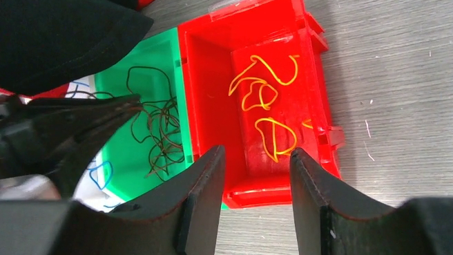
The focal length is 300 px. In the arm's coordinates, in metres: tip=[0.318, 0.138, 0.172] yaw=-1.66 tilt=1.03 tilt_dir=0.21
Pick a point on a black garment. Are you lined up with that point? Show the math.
Black garment: at (54, 28)
Where the gripper would land if it went straight down: (330, 147)
Offset right in the picture ≈ -0.133 m
Offset up in the picture ≈ 0.079 m
Picture right, in the arm's axes = (cos(yaw), sin(yaw)) = (cos(-1.66), sin(-1.66)) = (-0.089, -0.996)
Picture up, in the arm's axes = (-sin(yaw), cos(yaw)) = (0.996, -0.089)
Move = offset right × picture right + offset up × picture up = -0.133 × (-0.089, -0.996) + 0.079 × (0.996, -0.089) = (0.091, 0.125) m
New position = tip + move = (0.318, 0.138) + (0.091, 0.125) = (0.409, 0.263) m
Distance to move = √(0.091² + 0.125²) = 0.155 m
Lined up (within 0.02 m)? 0.155 ≥ 0.02, so no
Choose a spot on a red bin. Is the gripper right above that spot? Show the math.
Red bin: at (266, 28)
Where the gripper would land if it went straight down: (330, 147)
Offset right in the picture ≈ -0.050 m
Offset up in the picture ≈ 0.114 m
Picture right, in the arm's axes = (cos(yaw), sin(yaw)) = (cos(-1.66), sin(-1.66)) = (-0.089, -0.996)
Picture up, in the arm's axes = (-sin(yaw), cos(yaw)) = (0.996, -0.089)
Move = offset right × picture right + offset up × picture up = -0.050 × (-0.089, -0.996) + 0.114 × (0.996, -0.089) = (0.118, 0.040) m
New position = tip + move = (0.318, 0.138) + (0.118, 0.040) = (0.436, 0.178) m
Distance to move = √(0.118² + 0.040²) = 0.125 m
Lined up (within 0.02 m)? 0.125 ≥ 0.02, so no
